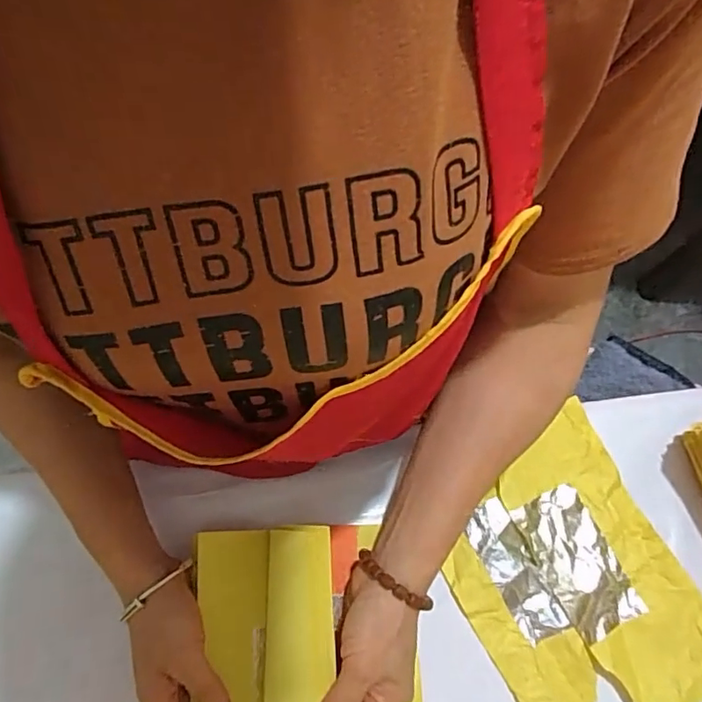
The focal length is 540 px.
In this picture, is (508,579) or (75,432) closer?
(75,432)

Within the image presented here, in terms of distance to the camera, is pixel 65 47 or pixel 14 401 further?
pixel 14 401

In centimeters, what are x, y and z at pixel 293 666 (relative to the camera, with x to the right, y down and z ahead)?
(-3.8, 20.7, 33.1)

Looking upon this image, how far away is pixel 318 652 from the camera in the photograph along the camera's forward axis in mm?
331

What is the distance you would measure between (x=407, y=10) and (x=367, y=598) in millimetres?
301

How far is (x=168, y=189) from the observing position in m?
0.160

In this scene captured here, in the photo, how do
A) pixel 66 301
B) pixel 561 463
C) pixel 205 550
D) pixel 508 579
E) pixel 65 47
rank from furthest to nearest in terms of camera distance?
1. pixel 561 463
2. pixel 508 579
3. pixel 205 550
4. pixel 66 301
5. pixel 65 47

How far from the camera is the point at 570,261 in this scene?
0.280 m

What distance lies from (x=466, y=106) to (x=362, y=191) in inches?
1.51

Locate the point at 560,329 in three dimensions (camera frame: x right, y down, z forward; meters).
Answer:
(0.119, -0.010, 0.324)

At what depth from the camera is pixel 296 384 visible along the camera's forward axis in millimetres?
210

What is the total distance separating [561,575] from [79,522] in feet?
1.125

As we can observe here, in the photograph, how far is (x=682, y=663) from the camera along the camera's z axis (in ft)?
1.264

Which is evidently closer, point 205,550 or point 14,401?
point 14,401

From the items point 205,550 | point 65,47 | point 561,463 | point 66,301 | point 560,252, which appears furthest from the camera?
point 561,463

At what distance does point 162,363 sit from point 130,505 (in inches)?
8.07

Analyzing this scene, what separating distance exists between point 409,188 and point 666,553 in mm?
384

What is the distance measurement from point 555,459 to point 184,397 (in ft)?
1.080

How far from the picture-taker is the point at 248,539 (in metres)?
0.374

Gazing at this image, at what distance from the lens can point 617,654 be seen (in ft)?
1.257

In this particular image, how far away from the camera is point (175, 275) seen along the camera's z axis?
0.172 metres

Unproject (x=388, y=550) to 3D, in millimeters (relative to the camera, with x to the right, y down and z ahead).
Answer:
(23, 130, 338)

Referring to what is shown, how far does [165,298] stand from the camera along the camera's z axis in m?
0.175
